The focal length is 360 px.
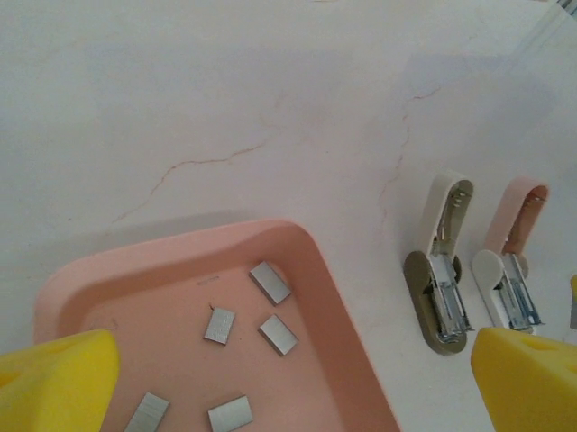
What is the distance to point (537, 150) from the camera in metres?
0.369

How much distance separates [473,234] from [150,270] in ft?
0.795

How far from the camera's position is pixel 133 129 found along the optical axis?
0.826 ft

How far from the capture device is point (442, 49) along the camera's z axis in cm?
43.2

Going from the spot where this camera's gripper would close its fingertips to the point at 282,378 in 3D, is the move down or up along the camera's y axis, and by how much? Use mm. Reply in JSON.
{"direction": "down", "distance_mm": 53}

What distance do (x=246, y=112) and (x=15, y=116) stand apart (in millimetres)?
158

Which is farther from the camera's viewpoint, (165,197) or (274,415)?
(165,197)

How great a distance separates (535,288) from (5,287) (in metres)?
0.349

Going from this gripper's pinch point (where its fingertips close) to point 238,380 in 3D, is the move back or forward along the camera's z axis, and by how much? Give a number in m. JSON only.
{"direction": "forward", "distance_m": 0.091}

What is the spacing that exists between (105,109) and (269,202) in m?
0.137

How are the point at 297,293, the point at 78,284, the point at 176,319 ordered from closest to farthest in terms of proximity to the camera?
the point at 78,284
the point at 176,319
the point at 297,293

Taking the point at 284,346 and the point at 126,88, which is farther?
the point at 126,88

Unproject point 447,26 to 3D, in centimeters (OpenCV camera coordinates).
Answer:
(21.2, -25.3, 46.8)

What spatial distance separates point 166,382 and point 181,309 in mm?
37

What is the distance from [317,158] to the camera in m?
0.283

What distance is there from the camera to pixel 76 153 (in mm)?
230

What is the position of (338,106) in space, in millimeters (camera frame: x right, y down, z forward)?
(45, -99, 323)

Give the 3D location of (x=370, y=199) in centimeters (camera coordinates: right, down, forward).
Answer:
(6.3, -1.3, 27.5)

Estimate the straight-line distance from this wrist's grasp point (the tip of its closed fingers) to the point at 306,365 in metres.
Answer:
0.115

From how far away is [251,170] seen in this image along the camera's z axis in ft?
0.851

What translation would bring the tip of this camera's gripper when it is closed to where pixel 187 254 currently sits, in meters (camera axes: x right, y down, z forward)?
(-0.054, -0.015, 0.091)

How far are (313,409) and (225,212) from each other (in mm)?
128

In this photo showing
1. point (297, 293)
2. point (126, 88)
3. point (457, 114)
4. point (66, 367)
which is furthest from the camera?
point (457, 114)

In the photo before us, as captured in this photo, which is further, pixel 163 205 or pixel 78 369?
pixel 163 205

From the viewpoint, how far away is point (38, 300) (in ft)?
0.471

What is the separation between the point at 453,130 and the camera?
350 millimetres

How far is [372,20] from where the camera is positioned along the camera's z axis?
0.425m
